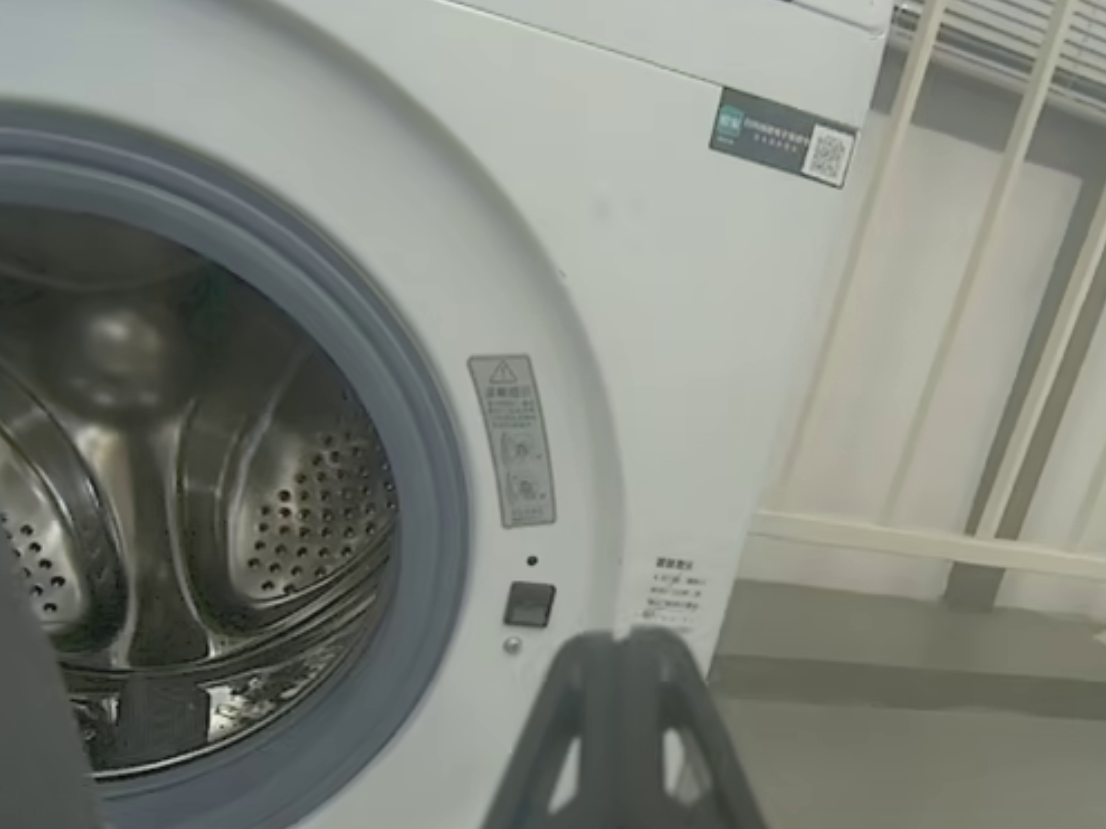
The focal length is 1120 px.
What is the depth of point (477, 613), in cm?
45.7
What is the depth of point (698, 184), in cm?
42.2
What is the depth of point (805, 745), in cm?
137.5
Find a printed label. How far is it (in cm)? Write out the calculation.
Location: (510, 403)
Edge pixels: (499, 356), (534, 522)
Size in the image = sqrt((534 - 499)^2 + (522 - 356)^2) = 170 px
Physical size: about 6.8 cm
Distance from the camera = focal length * physical size / size in the image = 1120 * 6.8 / 170 = 44.8 cm
